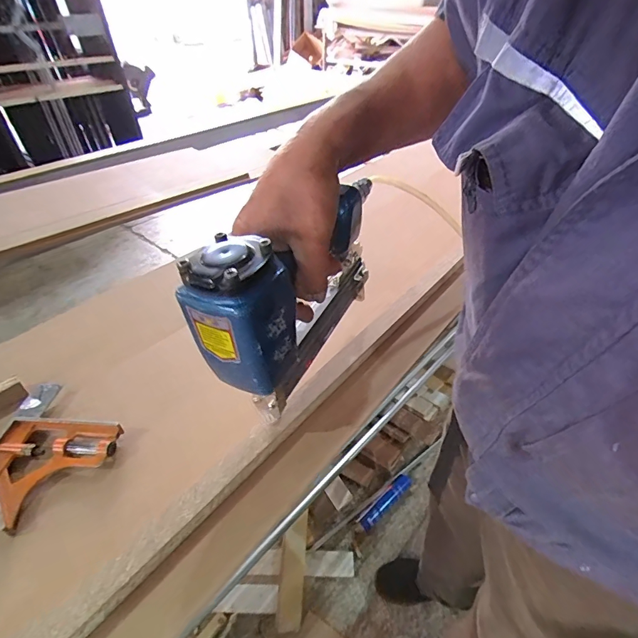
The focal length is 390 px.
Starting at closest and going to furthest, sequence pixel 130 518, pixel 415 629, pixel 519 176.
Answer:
pixel 519 176
pixel 130 518
pixel 415 629

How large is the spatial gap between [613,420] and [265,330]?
191mm

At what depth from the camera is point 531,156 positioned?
0.653ft

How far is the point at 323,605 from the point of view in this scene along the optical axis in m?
1.022

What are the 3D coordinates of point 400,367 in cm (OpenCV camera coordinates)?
(9.1, 5.4, 43.6)

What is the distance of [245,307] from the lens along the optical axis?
22.9cm

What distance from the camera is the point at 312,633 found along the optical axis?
0.976m

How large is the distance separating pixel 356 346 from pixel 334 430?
0.101 m

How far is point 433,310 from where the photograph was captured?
0.515m

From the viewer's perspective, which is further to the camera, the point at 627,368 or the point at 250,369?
the point at 250,369

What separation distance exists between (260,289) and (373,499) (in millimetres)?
1165

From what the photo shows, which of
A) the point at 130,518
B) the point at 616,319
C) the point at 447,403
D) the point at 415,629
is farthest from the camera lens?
the point at 447,403

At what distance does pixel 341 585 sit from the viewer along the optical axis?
1061 millimetres

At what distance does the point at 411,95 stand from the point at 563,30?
134 mm

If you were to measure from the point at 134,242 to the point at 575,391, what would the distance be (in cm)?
258.7

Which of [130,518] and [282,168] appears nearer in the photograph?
[282,168]

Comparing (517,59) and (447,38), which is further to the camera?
(447,38)

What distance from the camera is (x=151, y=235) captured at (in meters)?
2.415

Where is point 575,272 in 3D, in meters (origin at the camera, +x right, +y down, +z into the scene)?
(0.123, -0.022, 0.187)

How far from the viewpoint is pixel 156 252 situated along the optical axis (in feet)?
8.068

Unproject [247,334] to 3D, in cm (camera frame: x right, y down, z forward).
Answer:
(-4.4, 0.9, 23.8)

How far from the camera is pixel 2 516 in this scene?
29.4 cm

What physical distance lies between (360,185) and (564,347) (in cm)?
25.7
